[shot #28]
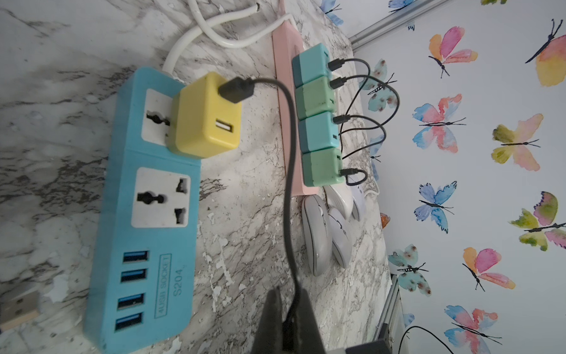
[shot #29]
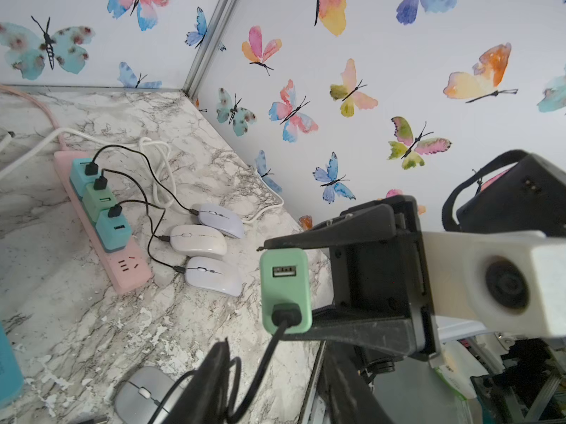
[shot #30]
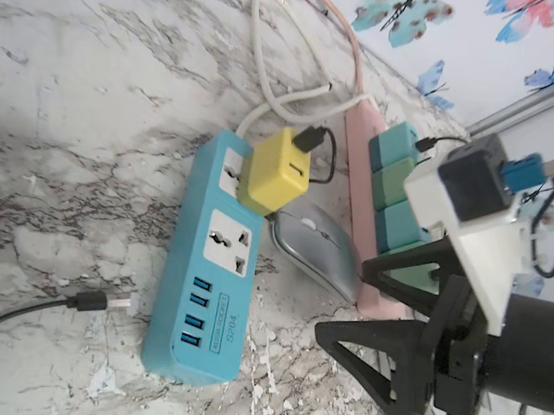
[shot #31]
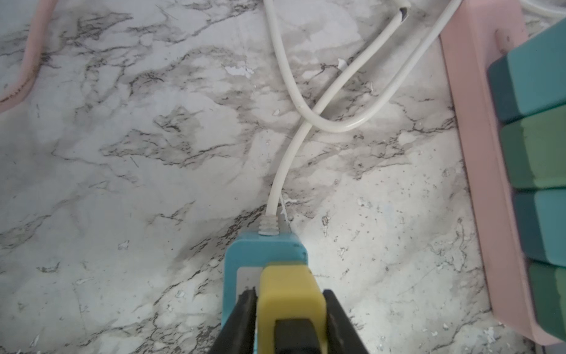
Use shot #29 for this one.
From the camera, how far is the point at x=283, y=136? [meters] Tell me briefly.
Measured from the camera, the point at x=283, y=136 is 0.726m away.
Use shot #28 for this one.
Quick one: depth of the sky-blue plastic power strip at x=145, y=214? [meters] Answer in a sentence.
The image puts the sky-blue plastic power strip at x=145, y=214 at a depth of 0.127m.
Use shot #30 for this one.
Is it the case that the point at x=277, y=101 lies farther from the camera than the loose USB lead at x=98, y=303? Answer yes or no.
yes
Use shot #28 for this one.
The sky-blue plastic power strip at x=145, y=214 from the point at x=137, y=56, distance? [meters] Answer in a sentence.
The distance of the sky-blue plastic power strip at x=145, y=214 from the point at x=137, y=56 is about 0.117m.
